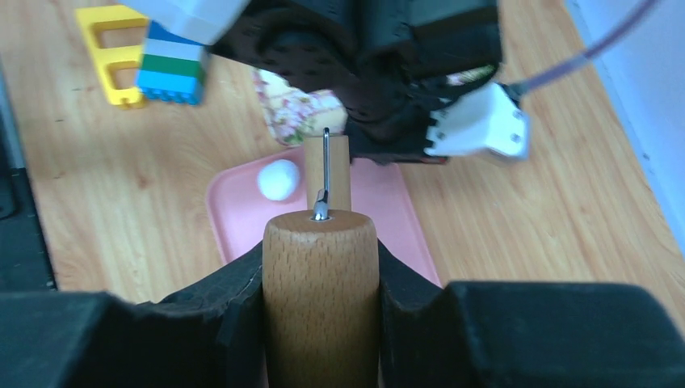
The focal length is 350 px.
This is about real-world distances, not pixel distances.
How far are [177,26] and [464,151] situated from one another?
209 millimetres

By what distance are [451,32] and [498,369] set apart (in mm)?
191

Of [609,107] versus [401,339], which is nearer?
[401,339]

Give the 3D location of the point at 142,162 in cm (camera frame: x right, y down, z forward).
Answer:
(-22.8, -3.4, 40.0)

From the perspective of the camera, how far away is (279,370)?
91 mm

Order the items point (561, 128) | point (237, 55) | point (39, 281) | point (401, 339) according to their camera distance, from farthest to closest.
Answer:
point (561, 128) > point (39, 281) > point (237, 55) > point (401, 339)

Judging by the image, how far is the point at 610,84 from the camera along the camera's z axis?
456 millimetres

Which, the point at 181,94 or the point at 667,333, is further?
the point at 181,94

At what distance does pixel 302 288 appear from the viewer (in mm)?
86

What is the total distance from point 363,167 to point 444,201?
10.7 centimetres

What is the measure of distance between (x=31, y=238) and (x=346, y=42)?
0.422 metres

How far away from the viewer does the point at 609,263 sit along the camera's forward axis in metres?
0.421

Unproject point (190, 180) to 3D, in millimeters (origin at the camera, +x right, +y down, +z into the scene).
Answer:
(-172, -13, 401)

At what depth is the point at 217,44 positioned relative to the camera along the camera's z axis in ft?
0.540

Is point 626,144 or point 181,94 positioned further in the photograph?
point 626,144

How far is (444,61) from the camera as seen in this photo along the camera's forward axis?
20.1 centimetres

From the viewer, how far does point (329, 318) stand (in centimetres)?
8.6

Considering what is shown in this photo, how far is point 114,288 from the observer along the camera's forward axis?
379 mm

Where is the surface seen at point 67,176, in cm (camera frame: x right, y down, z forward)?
(-31.0, -1.8, 39.2)

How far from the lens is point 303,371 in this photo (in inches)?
3.46

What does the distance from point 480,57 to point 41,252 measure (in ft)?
1.539

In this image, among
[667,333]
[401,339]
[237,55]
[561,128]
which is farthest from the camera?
[561,128]

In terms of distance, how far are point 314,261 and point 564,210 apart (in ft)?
1.456
